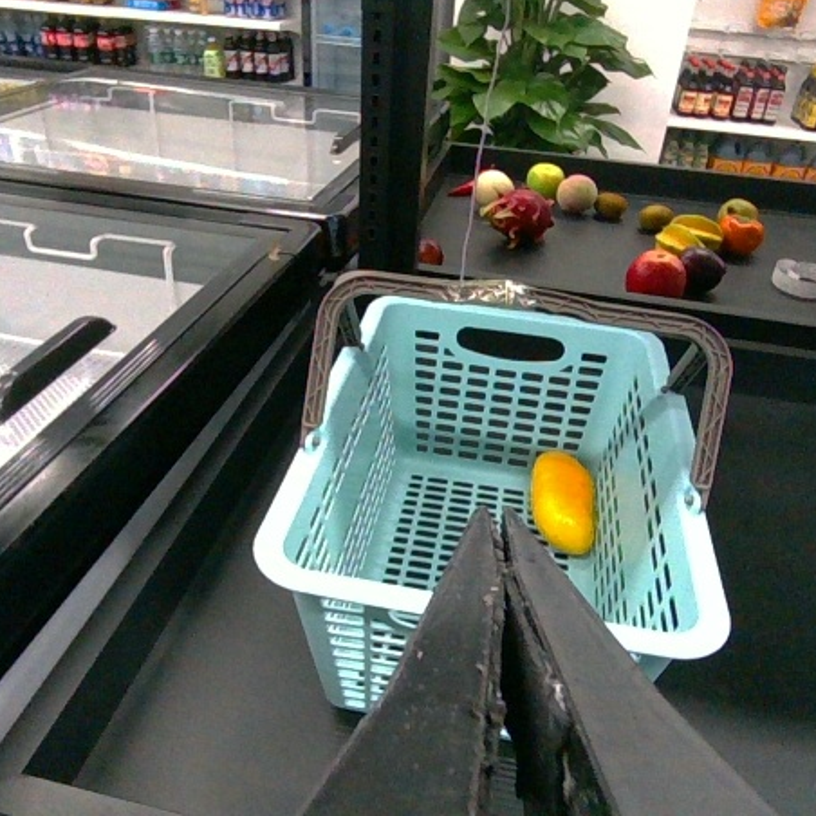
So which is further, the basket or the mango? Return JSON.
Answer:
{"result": "mango"}
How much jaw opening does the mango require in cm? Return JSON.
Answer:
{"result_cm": 6.3}
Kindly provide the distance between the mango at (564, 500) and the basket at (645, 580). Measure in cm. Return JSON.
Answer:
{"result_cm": 18.3}
